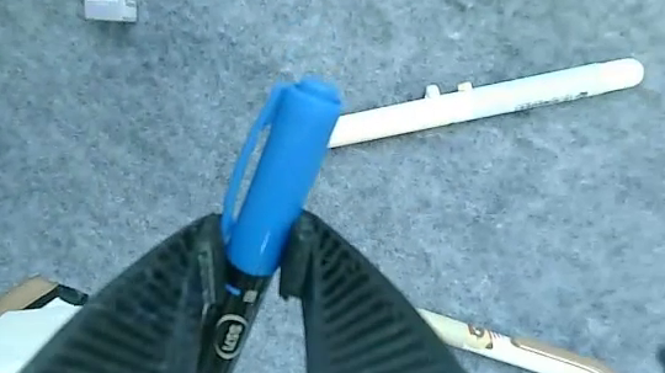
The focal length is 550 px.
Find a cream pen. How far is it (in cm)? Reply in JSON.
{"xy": [516, 348], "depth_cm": 22.9}
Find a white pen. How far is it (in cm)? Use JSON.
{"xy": [491, 100], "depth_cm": 21.1}
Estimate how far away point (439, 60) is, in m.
0.218
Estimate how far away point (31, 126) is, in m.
0.247
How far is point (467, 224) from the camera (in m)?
0.230
